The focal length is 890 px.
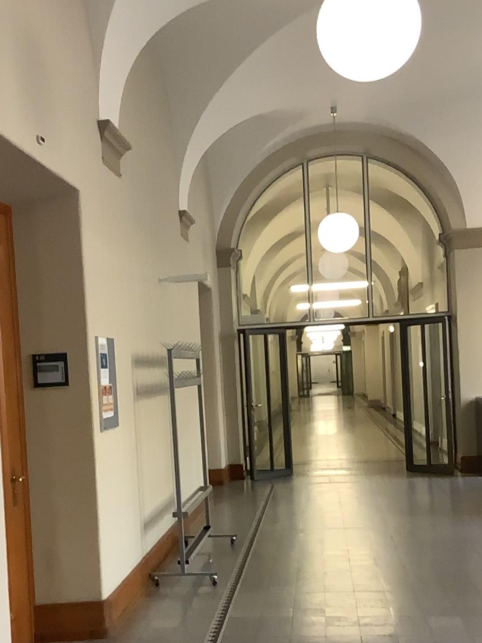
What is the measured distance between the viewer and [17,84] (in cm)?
434

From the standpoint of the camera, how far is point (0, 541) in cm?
368

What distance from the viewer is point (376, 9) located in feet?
14.0

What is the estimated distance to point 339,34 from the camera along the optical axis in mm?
4320
